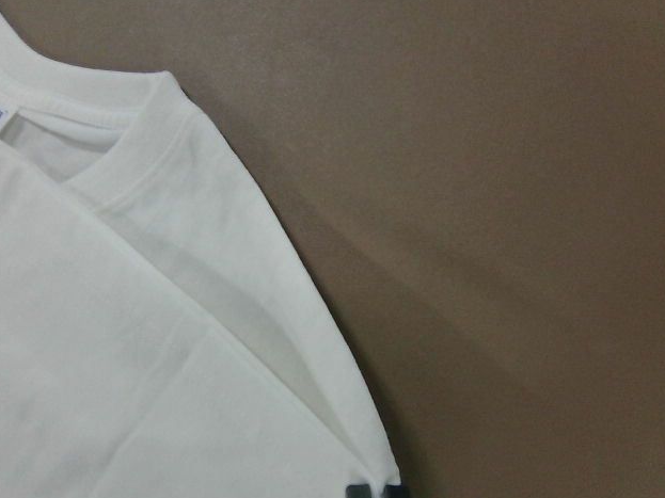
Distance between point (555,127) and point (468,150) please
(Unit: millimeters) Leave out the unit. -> 34
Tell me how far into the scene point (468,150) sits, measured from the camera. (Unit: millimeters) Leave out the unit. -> 195
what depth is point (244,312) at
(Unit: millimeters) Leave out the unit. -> 201
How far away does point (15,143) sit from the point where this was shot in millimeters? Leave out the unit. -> 237
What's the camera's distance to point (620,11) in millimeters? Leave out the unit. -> 189
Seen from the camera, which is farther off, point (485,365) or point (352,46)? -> point (352,46)
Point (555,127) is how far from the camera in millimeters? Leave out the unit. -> 189
